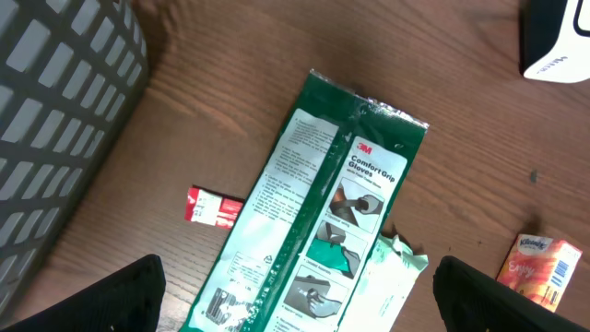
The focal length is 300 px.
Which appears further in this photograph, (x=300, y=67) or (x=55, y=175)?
(x=300, y=67)

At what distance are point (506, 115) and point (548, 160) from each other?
0.076 metres

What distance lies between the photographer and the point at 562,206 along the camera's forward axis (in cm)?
35.9

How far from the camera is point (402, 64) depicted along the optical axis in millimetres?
355

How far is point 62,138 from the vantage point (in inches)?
8.01

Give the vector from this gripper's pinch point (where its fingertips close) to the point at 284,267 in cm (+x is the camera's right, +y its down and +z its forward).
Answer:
(-1.1, 6.3, 19.1)

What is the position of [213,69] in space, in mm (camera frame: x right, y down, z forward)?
(-92, -106, 326)

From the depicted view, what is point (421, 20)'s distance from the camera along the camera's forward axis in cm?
36.6

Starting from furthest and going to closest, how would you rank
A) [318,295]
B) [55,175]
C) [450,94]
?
1. [450,94]
2. [318,295]
3. [55,175]

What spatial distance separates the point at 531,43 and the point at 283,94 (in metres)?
0.310

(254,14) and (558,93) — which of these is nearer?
(254,14)

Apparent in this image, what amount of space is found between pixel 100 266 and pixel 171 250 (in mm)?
68

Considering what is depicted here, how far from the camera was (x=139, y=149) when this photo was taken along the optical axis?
307 mm

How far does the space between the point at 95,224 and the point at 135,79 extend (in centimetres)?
14.8

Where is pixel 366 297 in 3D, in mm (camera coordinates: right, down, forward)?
(67, 127, 290)

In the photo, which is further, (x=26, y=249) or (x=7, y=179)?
(x=26, y=249)

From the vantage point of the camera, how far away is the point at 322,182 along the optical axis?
0.984 ft

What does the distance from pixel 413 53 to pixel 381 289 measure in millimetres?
272

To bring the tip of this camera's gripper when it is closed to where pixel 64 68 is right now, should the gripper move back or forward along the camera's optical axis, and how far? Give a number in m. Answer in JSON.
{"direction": "forward", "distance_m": 0.079}

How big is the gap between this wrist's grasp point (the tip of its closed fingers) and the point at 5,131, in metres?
0.171

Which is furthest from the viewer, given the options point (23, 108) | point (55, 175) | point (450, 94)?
point (450, 94)

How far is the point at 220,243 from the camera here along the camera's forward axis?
12.01 inches

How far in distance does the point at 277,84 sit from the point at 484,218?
283 mm

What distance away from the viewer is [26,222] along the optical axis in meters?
0.211

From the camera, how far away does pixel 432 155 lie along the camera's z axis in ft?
1.135

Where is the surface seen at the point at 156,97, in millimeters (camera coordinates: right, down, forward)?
(-149, -73, 315)

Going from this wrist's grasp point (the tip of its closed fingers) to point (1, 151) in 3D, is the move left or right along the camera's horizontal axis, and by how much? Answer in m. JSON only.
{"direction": "left", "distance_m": 0.157}
